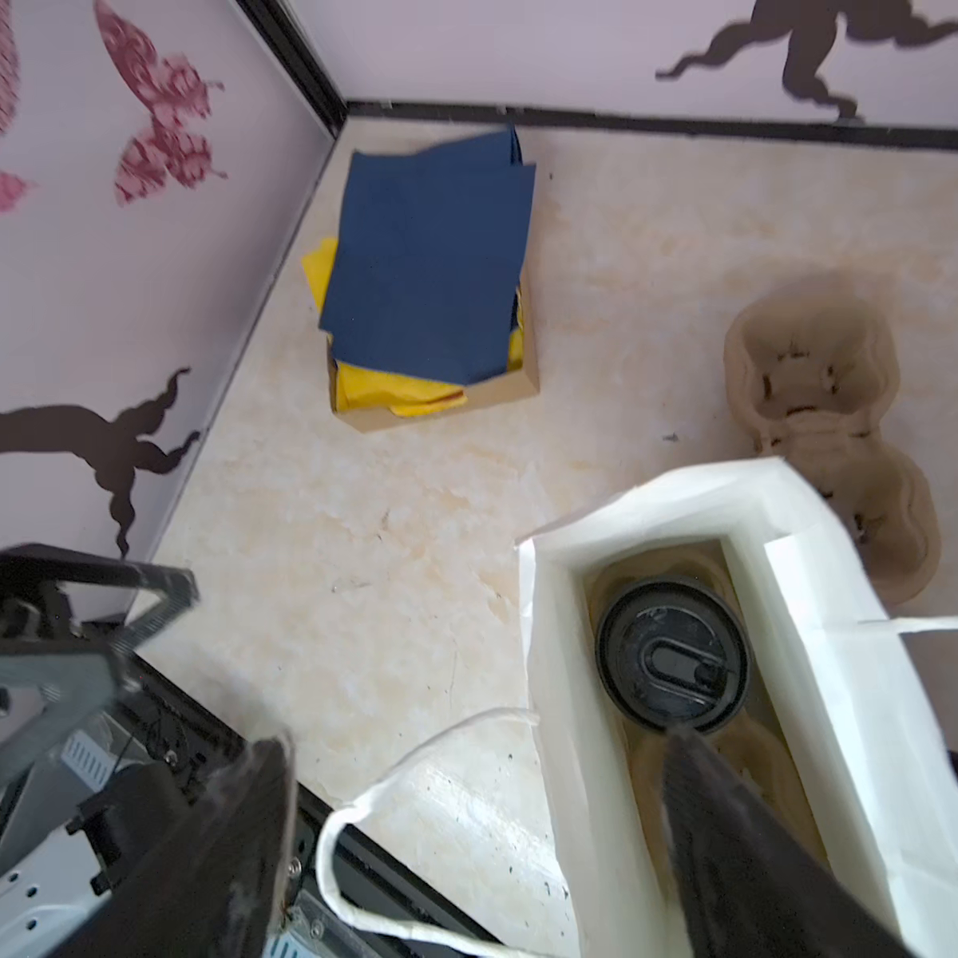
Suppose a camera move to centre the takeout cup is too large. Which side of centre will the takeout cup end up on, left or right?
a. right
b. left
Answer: b
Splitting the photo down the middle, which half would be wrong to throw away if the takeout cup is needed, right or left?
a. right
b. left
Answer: a
